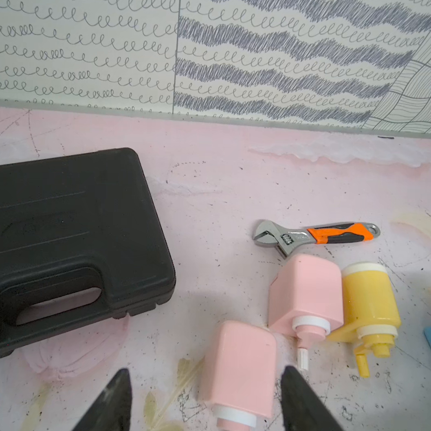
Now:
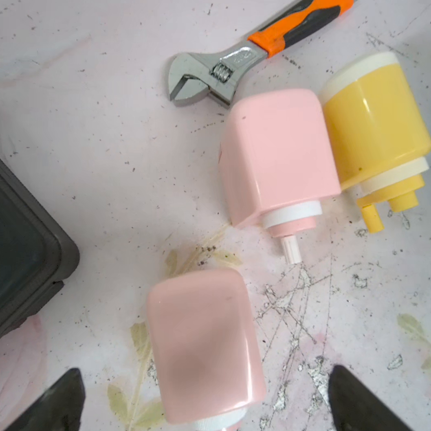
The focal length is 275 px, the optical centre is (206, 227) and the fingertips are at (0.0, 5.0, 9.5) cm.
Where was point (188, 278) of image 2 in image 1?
[247, 324]
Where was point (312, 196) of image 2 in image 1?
[326, 316]
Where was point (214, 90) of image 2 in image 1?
[280, 246]
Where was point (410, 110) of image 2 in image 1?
[389, 298]
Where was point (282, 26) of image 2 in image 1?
[328, 232]
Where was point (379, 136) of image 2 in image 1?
[369, 303]
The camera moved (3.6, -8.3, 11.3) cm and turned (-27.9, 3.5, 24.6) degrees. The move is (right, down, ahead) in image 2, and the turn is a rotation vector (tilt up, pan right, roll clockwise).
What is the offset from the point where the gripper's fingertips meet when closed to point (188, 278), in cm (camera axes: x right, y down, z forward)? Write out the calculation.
In image 1: (247, 324)
Lens distortion: small
Corrected for the turn = (247, 324) rotated by (27.9, -3.5, -24.6) degrees = (236, 169)
Shift in y = 169 - 278 = -109 px
Pixels from centre = 169 - 227 = -58 px
Depth = (focal length × move down - pixels from centre × move ahead) / shift = (275 × (-8.3) - (-58) × 11.3) / (-109) = (-2282.5 - (-655.4)) / (-109) = -1627.1 / (-109) = 14.9 cm
Right of the camera ≈ -1.0 cm
Down from the camera ≈ 2.6 cm
Offset = (right, down, depth) - fingertips = (-1.0, 2.6, 14.9) - (0.0, 5.0, 9.5) = (-1.0, -2.4, 5.4) cm
Between the fingers? no
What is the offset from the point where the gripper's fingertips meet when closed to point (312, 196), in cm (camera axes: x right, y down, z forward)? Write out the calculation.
In image 1: (326, 316)
Lens distortion: small, but non-square pixels can throw off triangulation
Estimated depth ≈ 14.8 cm
Right of the camera = (x - centre x) × depth / focal length = (312 - 206) × 14.8 / 275 = 5.7 cm
Down from the camera = (y - centre y) × depth / focal length = (196 - 227) × 14.8 / 275 = -1.7 cm
Offset = (right, down, depth) - fingertips = (5.7, -1.7, 14.8) - (0.0, 5.0, 9.5) = (5.7, -6.7, 5.3) cm
Between the fingers? no
